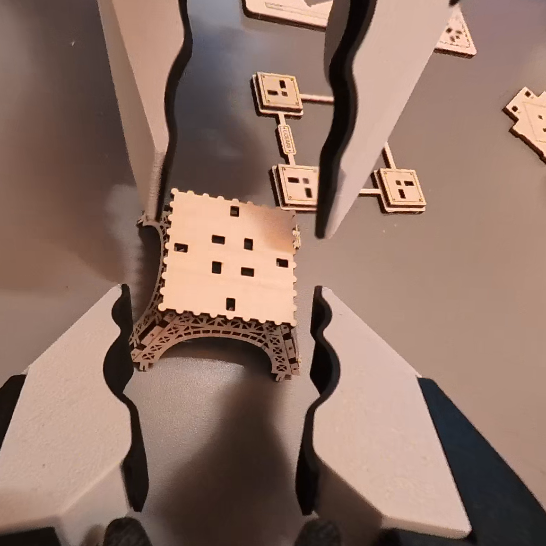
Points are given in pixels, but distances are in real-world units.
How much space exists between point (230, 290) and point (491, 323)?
0.490 ft

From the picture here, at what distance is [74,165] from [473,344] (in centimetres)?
20.5

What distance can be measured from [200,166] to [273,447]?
0.131 m

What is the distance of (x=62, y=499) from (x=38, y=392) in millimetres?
29

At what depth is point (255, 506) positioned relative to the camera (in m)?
0.130

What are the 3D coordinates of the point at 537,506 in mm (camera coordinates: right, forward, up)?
(43, 65, -39)

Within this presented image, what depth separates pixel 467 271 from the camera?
0.218 m

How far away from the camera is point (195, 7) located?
23.1 centimetres

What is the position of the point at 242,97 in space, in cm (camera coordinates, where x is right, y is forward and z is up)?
(-1.8, 21.5, 9.1)

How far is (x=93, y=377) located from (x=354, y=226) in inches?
6.07

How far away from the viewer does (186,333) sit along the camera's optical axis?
129 millimetres

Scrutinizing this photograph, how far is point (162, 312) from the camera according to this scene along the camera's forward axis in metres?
0.119

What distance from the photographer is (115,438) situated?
67 mm

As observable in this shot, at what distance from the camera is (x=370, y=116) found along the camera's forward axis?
0.116 meters

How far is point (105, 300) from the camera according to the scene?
0.365 ft

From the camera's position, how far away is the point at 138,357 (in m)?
0.131

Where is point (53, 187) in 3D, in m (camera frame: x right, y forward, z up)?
(-0.093, 0.156, 0.035)
